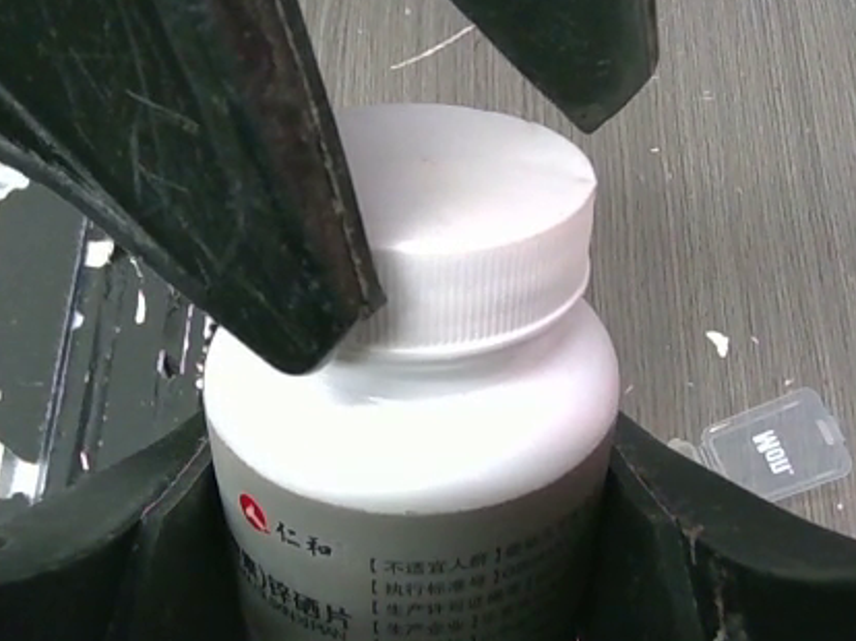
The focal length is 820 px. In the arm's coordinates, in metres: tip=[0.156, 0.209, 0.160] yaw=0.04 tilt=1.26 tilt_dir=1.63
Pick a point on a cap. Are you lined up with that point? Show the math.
Cap: at (474, 199)
Going straight down, the gripper lands at: (413, 398)
Error right in the picture ≈ 0.012 m
Error up in the picture ≈ 0.001 m
Picture right, in the arm's axes = (cos(yaw), sin(yaw)) = (cos(0.04), sin(0.04)) = (0.999, 0.040)
Picture up, in the arm's axes = (-sin(yaw), cos(yaw)) = (-0.040, 0.999)
Move = error right · picture right + error up · picture up = 0.012 · (0.999, 0.040) + 0.001 · (-0.040, 0.999) = (0.012, 0.001) m
New position = tip + move = (0.156, 0.209) + (0.012, 0.001) = (0.168, 0.210) m
Distance to move = √(0.012² + 0.001²) = 0.012 m
Lined up (within 0.02 m)? 0.012 < 0.02, so yes
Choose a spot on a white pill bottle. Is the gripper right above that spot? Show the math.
White pill bottle: at (410, 486)
Going straight down, the gripper lands at: (413, 398)
Error right in the picture ≈ 0.005 m
Error up in the picture ≈ -0.026 m
Picture right, in the arm's axes = (cos(yaw), sin(yaw)) = (cos(0.04), sin(0.04)) = (0.999, 0.040)
Picture up, in the arm's axes = (-sin(yaw), cos(yaw)) = (-0.040, 0.999)
Move = error right · picture right + error up · picture up = 0.005 · (0.999, 0.040) + (-0.026) · (-0.040, 0.999) = (0.006, -0.026) m
New position = tip + move = (0.156, 0.209) + (0.006, -0.026) = (0.162, 0.183) m
Distance to move = √(0.006² + (-0.026)²) = 0.027 m
Lined up (within 0.02 m)? 0.027 ≥ 0.02, so no
